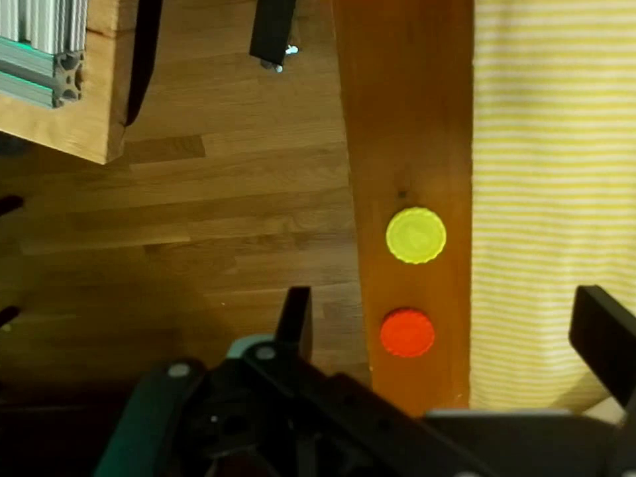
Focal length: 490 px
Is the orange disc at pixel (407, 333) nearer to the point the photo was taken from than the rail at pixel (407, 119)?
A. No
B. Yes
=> A
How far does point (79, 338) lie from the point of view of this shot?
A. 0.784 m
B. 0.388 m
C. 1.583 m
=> C
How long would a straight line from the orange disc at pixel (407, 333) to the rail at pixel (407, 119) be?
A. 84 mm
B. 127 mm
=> B
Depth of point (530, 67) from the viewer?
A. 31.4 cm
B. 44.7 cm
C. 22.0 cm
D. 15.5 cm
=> A
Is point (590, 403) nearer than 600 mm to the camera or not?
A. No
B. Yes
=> B
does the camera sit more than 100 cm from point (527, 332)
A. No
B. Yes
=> A
